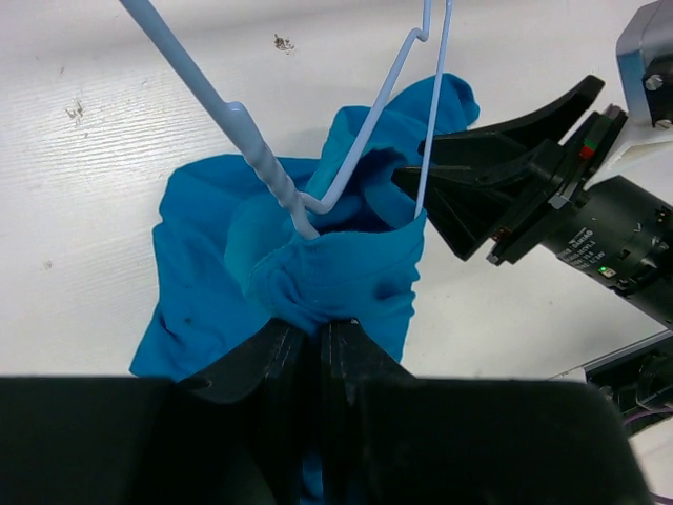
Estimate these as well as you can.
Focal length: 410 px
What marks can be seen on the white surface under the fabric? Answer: The white surface has a few small, dark, scuffed spots on it.
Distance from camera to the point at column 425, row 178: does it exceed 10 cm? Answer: yep
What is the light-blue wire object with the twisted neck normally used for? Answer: Hanging up clothes
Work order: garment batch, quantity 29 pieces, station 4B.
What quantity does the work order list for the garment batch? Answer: 29 pieces
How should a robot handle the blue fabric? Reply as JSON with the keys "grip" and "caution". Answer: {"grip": "pinch a fold of the fabric gently but firmly", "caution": "move slowly so it does not snag or slip"}
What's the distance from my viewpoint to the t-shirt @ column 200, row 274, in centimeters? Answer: Maybe 37.8 cm.
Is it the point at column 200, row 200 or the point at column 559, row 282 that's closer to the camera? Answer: The point at column 200, row 200 is closer.
